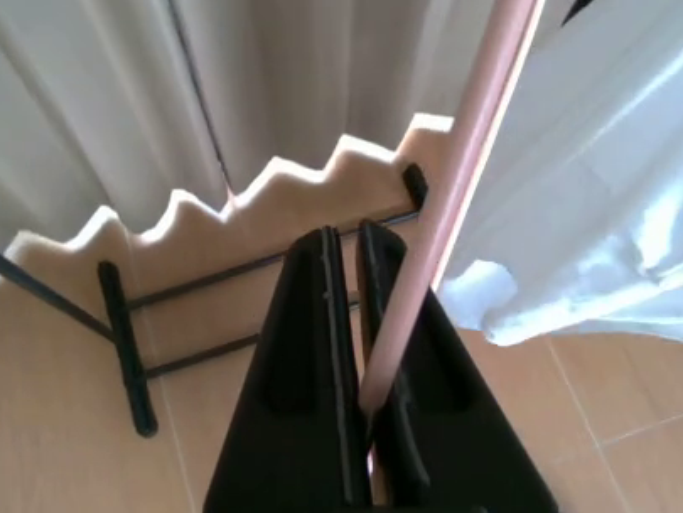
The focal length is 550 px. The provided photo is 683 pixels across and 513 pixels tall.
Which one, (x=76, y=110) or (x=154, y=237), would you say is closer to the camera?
(x=76, y=110)

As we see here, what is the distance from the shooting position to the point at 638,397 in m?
1.141

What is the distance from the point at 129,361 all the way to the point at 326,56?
0.713 metres

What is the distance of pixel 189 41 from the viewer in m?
0.771

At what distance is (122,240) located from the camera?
1.220 meters

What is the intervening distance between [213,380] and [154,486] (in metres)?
0.234

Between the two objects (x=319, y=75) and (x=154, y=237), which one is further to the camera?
(x=154, y=237)

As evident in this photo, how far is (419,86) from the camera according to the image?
1.148 m

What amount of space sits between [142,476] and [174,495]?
7.5 cm

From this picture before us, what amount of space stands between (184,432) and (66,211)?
50.7cm

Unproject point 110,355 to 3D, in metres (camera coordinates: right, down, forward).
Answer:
(-0.491, 0.210, 1.130)

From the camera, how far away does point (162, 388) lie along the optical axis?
43.75 inches

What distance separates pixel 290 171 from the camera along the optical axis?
1295 millimetres

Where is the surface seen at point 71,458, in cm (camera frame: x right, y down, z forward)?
(-54.3, 40.6, 105.4)

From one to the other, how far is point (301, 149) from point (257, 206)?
0.172m

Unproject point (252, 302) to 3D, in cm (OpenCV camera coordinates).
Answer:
(-19.5, 10.1, 118.2)

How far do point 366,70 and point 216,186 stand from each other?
0.380m

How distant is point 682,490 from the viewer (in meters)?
1.078

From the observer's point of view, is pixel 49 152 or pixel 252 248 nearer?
pixel 49 152

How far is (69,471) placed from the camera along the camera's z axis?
104.6 centimetres

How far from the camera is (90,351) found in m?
1.131
